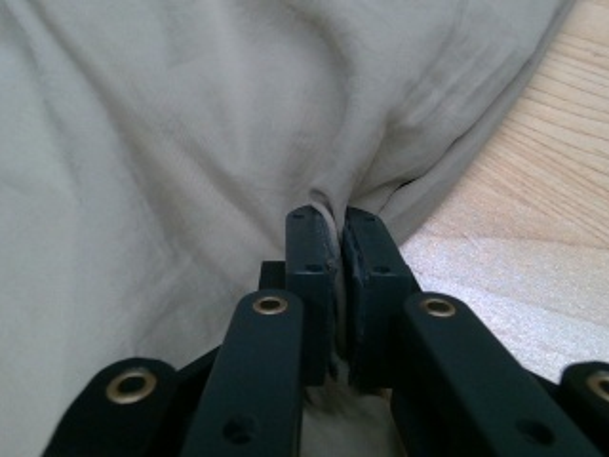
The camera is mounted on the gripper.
What's the distance to point (549, 278) from the camera position? -> about 4 in
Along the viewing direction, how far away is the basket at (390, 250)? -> I'd need a view that shows the basket, and this one doesn't.
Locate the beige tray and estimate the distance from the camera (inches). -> The camera can't see the beige tray from here.
